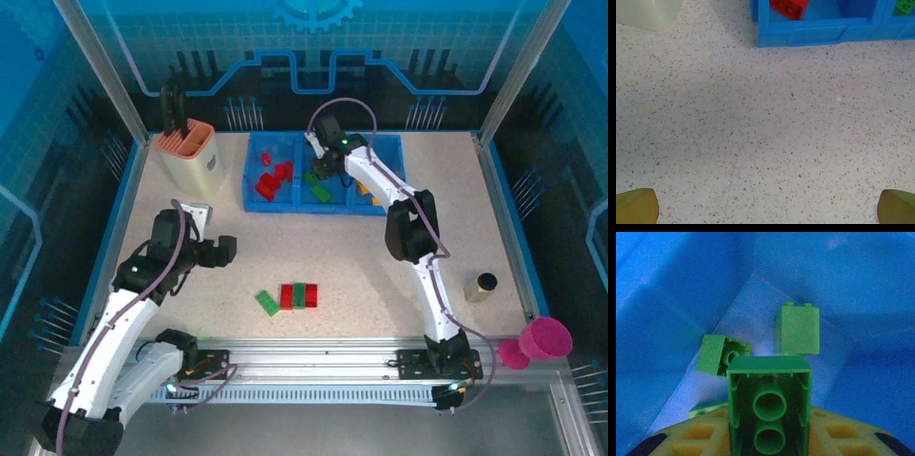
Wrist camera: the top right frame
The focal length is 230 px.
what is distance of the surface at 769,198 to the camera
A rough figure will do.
Somewhere near 27cm.
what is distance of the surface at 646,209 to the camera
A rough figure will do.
Somewhere near 8cm.
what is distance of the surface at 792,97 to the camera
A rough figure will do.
Somewhere near 31cm.
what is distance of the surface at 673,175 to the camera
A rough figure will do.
Somewhere near 26cm.
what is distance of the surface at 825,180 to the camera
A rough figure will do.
Somewhere near 28cm.
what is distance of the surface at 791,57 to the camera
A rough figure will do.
Somewhere near 33cm.
